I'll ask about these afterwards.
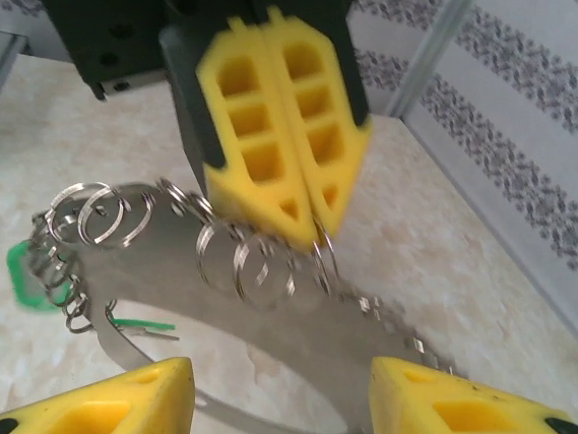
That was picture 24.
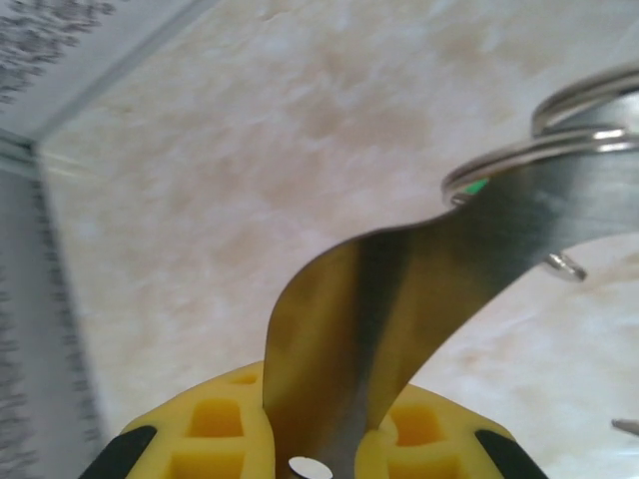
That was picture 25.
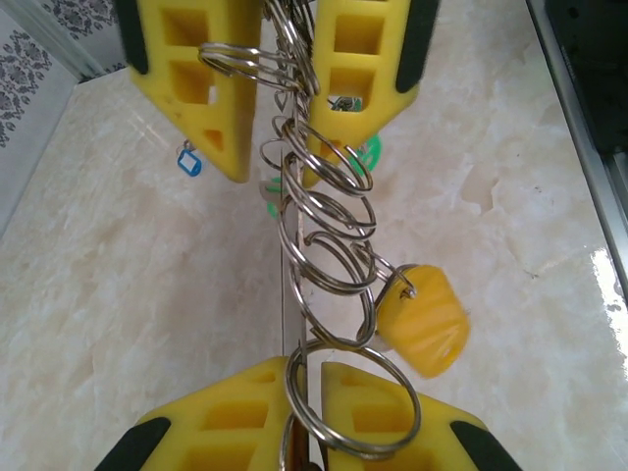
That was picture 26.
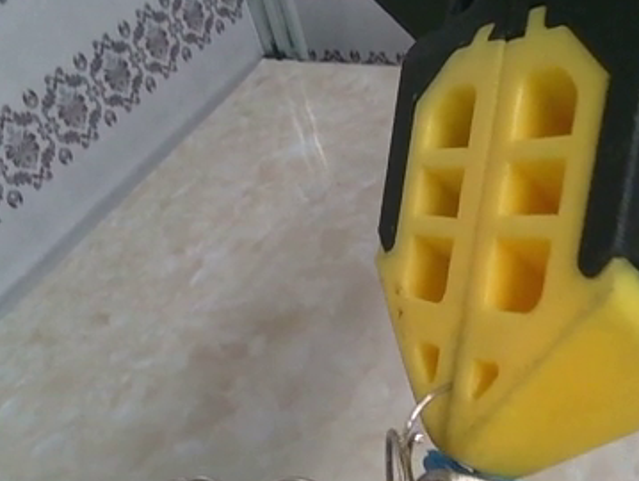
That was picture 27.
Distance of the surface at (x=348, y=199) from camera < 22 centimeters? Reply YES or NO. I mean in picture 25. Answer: NO
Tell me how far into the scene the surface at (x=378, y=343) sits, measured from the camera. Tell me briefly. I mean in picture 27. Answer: 43.8 centimeters.
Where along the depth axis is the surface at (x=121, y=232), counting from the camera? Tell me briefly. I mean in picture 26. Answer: Depth: 45.6 centimeters.
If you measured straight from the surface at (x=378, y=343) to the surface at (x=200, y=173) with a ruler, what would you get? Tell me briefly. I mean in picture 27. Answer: They're about 27.8 centimeters apart.
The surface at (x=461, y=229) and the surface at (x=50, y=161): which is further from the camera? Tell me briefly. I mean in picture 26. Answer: The surface at (x=50, y=161) is the farther one.
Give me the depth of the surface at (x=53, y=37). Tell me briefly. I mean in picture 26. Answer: Roughly 68.7 centimeters.
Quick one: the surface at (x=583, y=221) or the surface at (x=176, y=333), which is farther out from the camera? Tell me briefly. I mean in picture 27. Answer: The surface at (x=176, y=333) is the farther one.
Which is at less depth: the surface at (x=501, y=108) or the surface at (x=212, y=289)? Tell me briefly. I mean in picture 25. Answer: It's the surface at (x=501, y=108).
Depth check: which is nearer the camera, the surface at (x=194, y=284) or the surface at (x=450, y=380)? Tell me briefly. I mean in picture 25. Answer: The surface at (x=450, y=380), I think.
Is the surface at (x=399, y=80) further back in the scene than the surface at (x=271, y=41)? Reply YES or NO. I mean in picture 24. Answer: YES
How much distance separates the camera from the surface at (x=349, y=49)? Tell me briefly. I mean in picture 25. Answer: Its depth is about 36.7 centimeters.
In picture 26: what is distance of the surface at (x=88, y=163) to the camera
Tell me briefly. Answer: 55.7 centimeters from the camera.
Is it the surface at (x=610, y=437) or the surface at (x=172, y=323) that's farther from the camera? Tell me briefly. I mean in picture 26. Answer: The surface at (x=172, y=323), it's more distant.
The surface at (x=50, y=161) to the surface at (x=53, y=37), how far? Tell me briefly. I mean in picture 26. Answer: About 25.9 centimeters apart.
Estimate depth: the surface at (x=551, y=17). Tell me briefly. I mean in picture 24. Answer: It's about 62.2 centimeters away.
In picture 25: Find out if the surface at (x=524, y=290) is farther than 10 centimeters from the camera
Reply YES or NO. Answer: YES
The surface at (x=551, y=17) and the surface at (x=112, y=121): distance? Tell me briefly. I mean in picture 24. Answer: It comes to 67.1 centimeters.
